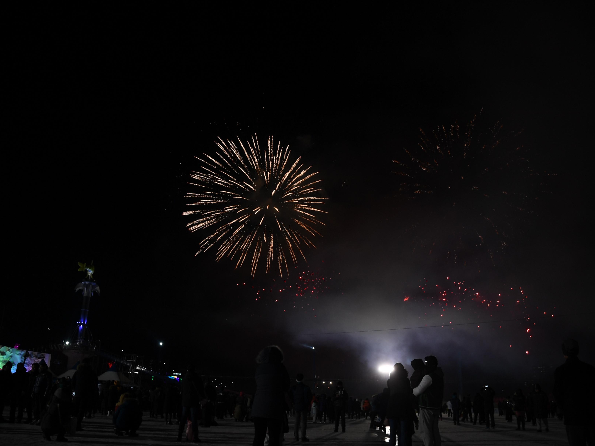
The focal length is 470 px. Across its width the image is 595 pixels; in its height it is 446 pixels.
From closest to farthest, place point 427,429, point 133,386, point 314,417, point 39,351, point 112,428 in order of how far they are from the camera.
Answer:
point 427,429 < point 112,428 < point 314,417 < point 133,386 < point 39,351

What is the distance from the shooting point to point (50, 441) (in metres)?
8.59

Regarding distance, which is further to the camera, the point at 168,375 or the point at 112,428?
the point at 168,375

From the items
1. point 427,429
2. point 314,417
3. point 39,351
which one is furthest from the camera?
point 39,351

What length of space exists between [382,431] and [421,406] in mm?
10033

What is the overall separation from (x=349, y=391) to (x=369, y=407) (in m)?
43.3

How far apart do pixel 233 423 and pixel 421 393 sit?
48.4 ft

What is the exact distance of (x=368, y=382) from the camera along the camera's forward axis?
6798cm

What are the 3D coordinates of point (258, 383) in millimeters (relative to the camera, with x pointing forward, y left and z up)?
(5583, 462, -1898)

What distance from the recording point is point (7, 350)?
146 ft

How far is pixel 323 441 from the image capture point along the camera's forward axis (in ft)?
36.3

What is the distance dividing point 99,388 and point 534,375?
6302 cm

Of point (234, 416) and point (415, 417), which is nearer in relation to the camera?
point (415, 417)

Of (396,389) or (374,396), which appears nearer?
(396,389)

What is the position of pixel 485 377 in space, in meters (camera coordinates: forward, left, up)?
(72.35, -29.17, -23.95)

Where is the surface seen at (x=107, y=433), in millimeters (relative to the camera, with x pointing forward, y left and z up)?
(11309, 4520, -5016)

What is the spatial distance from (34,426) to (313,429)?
9176 millimetres

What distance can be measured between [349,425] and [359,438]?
1086 centimetres

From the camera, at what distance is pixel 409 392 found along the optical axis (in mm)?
7409

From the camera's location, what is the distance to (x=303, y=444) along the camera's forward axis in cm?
1025

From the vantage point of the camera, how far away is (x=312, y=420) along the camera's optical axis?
29666mm

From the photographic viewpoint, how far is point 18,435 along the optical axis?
30.5ft

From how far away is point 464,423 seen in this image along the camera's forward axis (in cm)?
2407
